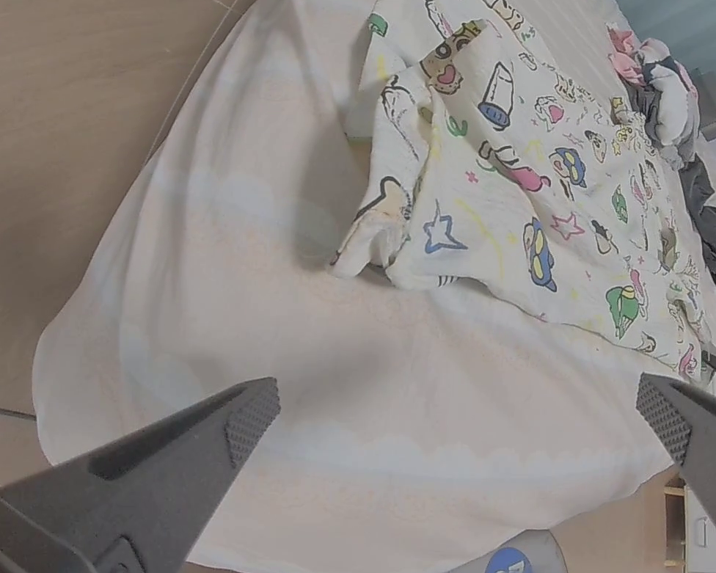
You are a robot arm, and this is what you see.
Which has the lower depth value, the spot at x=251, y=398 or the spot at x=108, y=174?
The spot at x=251, y=398
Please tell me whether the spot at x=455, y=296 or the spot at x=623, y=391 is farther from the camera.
The spot at x=623, y=391
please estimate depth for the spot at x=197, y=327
137 mm
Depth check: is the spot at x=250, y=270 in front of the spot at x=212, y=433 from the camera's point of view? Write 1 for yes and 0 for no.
0
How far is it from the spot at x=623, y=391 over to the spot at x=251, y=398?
284 mm
